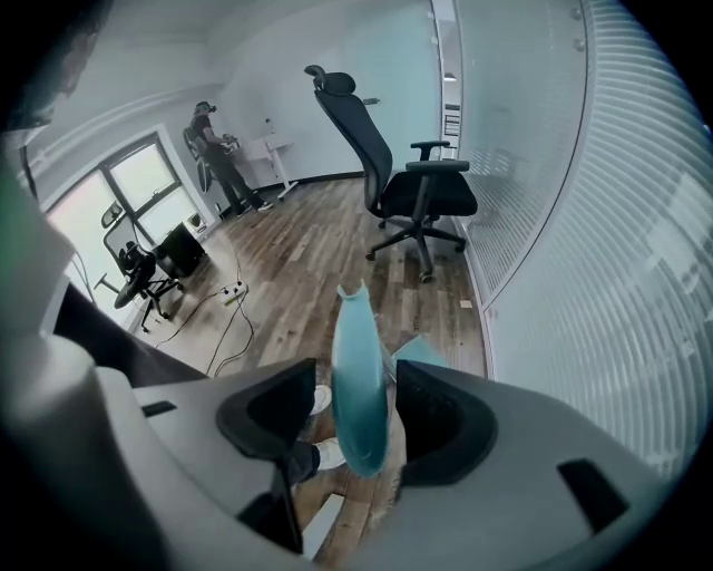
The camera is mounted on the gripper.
> Between the spot at pixel (308,306) and the spot at pixel (218,259), which is at greater depth?
[A] the spot at pixel (308,306) [B] the spot at pixel (218,259)
[B] the spot at pixel (218,259)
> is the spot at pixel (299,143) further away than 4 metres from cam
[A] No [B] Yes
[A] No
> What depth would a depth sensor at the camera report for the spot at pixel (494,212)?
[A] 0.48 metres [B] 0.69 metres [C] 0.34 metres [D] 0.24 metres
[B] 0.69 metres
> If you measured straight from the spot at pixel (340,199) to the spot at pixel (313,345) with a ruler, what would you get?
[A] 3.54 metres [B] 1.79 metres
[B] 1.79 metres
> How far is the spot at pixel (313,345) from me, looking through this camera?
[A] 2.81 metres [B] 5.13 metres [C] 0.84 metres [D] 1.54 metres
[C] 0.84 metres
> Tell me how far into the scene the spot at pixel (286,258) sits, measured from the camera.
[A] 1.37 metres [B] 0.64 metres [C] 2.90 metres [D] 6.15 metres
[A] 1.37 metres
> How far do you reckon the spot at pixel (286,258) is from the spot at pixel (308,306)?
[A] 1.11 metres [B] 0.30 metres [C] 0.58 metres
[C] 0.58 metres
> Tell me the distance from the viewpoint to the spot at pixel (340,199).
[A] 1.04 metres [B] 0.54 metres [C] 1.99 metres [D] 3.80 metres
[C] 1.99 metres
